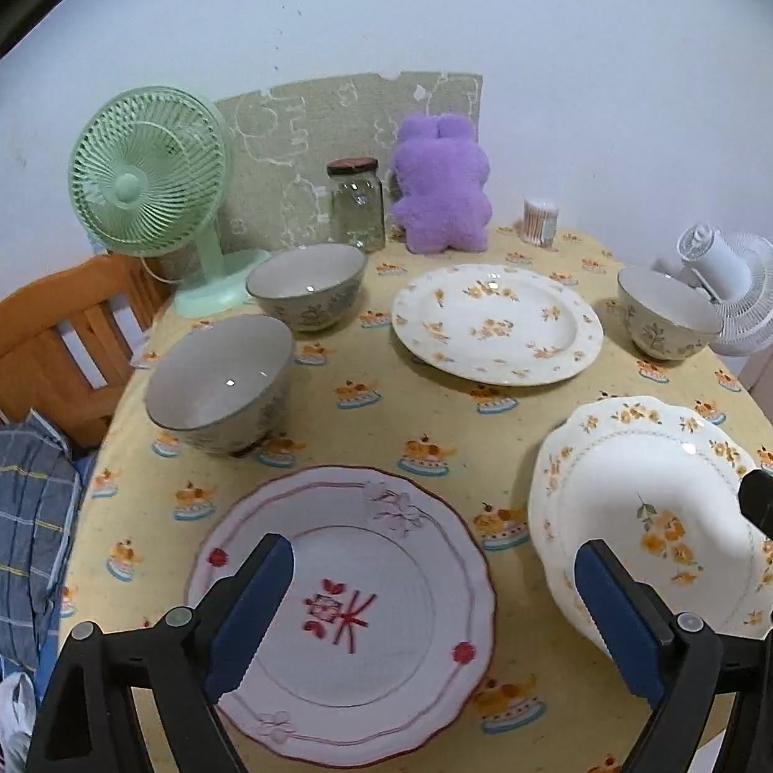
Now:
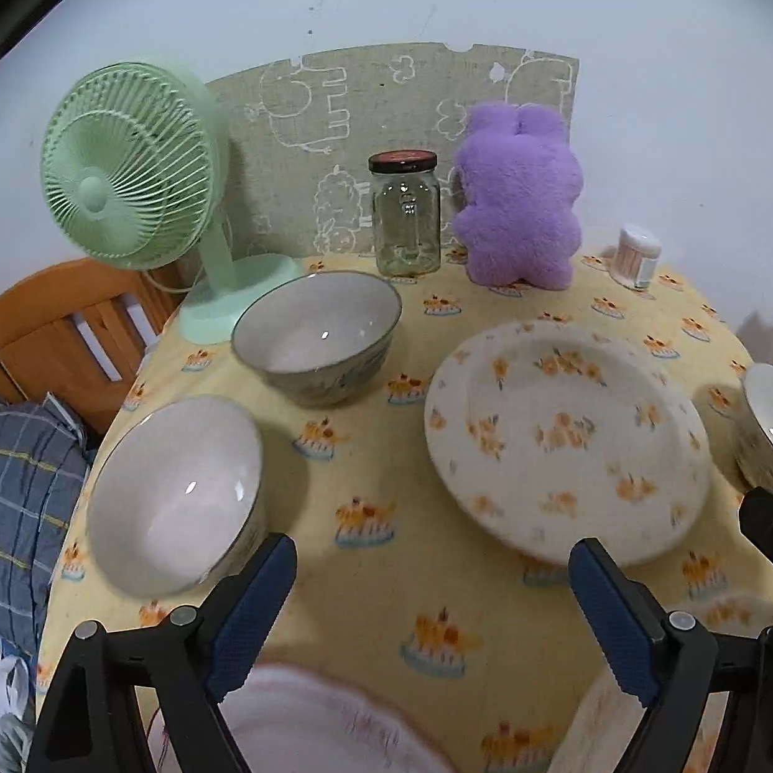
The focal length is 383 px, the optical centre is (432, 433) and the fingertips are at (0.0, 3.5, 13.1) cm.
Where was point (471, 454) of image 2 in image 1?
[427, 338]
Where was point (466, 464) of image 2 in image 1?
[424, 341]
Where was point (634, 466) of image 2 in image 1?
[546, 342]
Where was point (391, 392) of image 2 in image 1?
[362, 321]
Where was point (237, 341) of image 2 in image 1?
[251, 285]
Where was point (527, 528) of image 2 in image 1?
[473, 368]
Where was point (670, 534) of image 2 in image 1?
[574, 365]
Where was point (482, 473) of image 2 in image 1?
[436, 345]
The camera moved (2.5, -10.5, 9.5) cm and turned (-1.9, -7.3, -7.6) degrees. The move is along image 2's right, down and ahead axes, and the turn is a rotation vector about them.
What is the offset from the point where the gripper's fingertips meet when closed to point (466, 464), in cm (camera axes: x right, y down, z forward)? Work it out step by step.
In image 1: (424, 341)
Lens distortion: small
Without the rotation = (424, 341) rotated by (1.9, 7.3, 7.6) degrees = (486, 330)
Parallax in y = 330 - 464 = -134 px
Pixels from centre = 330 - 433 = -103 px
Depth = (focal length * move down - pixels from centre * move ahead) / parallax = (383 * (-10.5) - (-103) * 9.5) / (-134) = (-4021.5 - (-978.5)) / (-134) = -3043 / (-134) = 22.7 cm
Right of the camera = (x - centre x) * depth / focal length = (466 - 432) * 22.7 / 383 = 2.0 cm
Down from the camera = (y - centre y) * depth / focal length = (464 - 433) * 22.7 / 383 = 1.8 cm
Offset = (right, down, depth) - fingertips = (2.0, 1.8, 22.7) - (0.0, 3.5, 13.1) = (2.0, -1.7, 9.6) cm
Between the fingers? no
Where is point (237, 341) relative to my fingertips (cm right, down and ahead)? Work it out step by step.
In image 1: (251, 285)
Lens distortion: too large to triangulate
Depth: about 24.3 cm
Right of the camera: about -13.9 cm
Down from the camera: about -6.6 cm
Offset = (right, down, depth) - fingertips = (-13.9, -6.6, 24.3) - (0.0, 3.5, 13.1) = (-13.9, -10.1, 11.2) cm
Between the fingers? no
